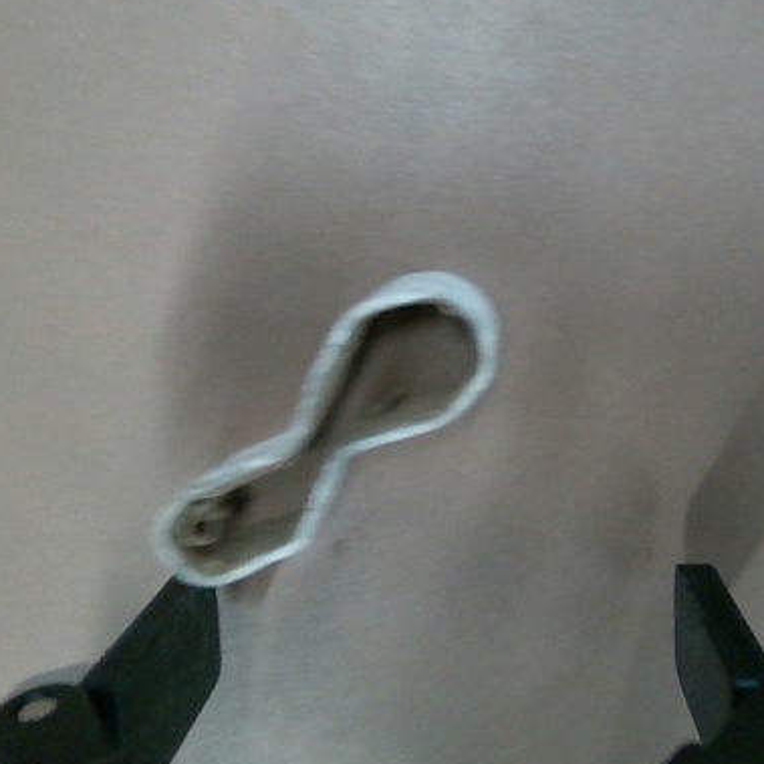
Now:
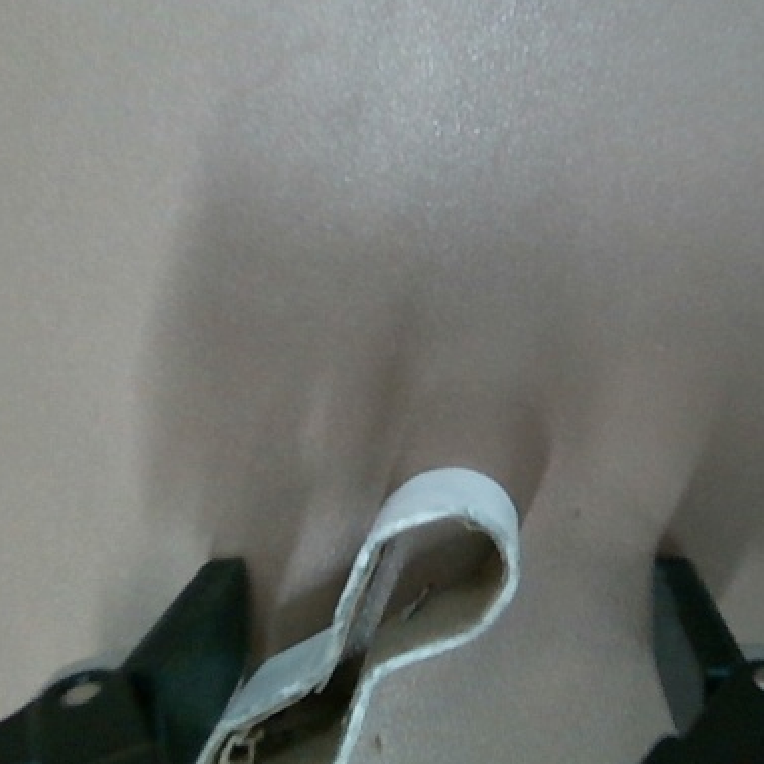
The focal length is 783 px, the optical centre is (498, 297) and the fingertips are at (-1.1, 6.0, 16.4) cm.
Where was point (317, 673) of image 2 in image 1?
[285, 448]
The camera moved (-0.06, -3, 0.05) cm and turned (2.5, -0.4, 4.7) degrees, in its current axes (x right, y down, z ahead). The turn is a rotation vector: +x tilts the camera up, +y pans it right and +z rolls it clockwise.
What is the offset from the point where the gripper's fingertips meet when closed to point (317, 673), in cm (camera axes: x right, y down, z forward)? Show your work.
In image 1: (285, 448)
Lens distortion: small
With the camera's turn undone = (285, 448) rotated by (-2.5, 0.4, -4.7) degrees = (303, 500)
Shift in y = 500 - 673 = -173 px
Pixels from centre = 500 - 297 = 203 px
Depth = (focal length * move down - pixels from centre * move ahead) / shift = (783 * (-3) - 203 * 0.05) / (-173) = (-2349 - 10.15) / (-173) = -2359.15 / (-173) = 13.6 cm
Right of the camera = (x - centre x) * depth / focal length = (317 - 498) * 13.6 / 783 = -3.1 cm
Down from the camera = (y - centre y) * depth / focal length = (673 - 297) * 13.6 / 783 = 6.5 cm
From the fingertips = (right, down, depth) - fingertips = (-3.1, 6.5, 13.6) - (-1.1, 6.0, 16.4) = (-2.0, 0.5, -2.8) cm
Would closing now pinch that exact spot? maybe
